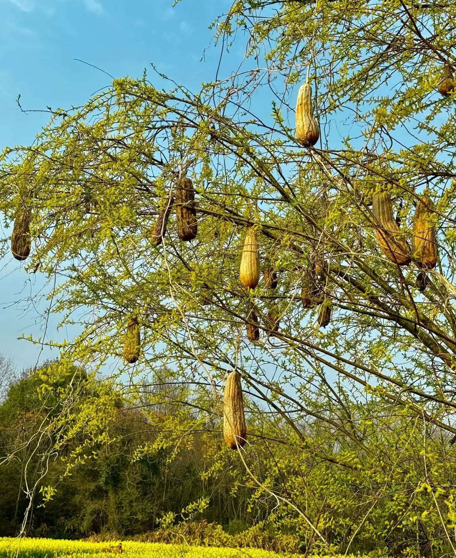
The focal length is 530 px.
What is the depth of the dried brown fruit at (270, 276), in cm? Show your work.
Edge pixels: (269, 267), (271, 289)
True size ≈ 16.3 cm
Apparent size = √((271 - 269)² + (289 - 267)²) = 22 px
Depth = focal length · true size / apparent size = 530 · 16.3 / 22 = 392.7 cm
